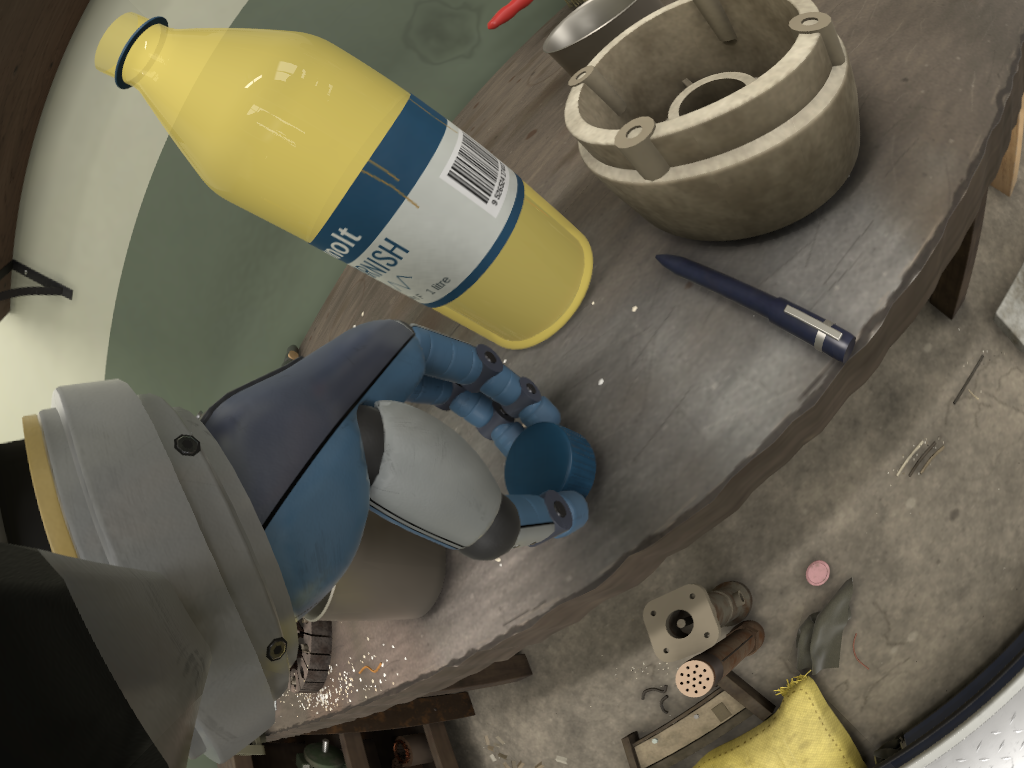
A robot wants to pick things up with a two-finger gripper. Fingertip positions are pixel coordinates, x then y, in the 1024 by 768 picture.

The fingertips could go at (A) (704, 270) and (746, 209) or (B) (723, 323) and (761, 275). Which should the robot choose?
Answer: B

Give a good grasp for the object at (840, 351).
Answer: [[720, 331], [762, 266]]

